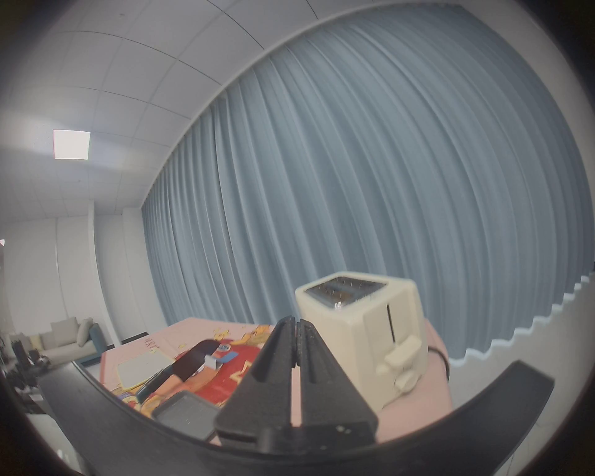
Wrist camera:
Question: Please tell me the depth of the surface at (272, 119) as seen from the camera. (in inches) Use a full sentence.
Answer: As far as I can tell, the surface at (272, 119) is 40.1 inches from the camera.

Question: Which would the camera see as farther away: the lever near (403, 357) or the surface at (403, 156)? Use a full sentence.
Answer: Given the lever near (403, 357) and the surface at (403, 156), the farther one from the lens is the surface at (403, 156).

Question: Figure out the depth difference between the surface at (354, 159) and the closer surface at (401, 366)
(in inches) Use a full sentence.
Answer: The range offset of the surface at (354, 159) beyond the surface at (401, 366) is 25.7 inches.

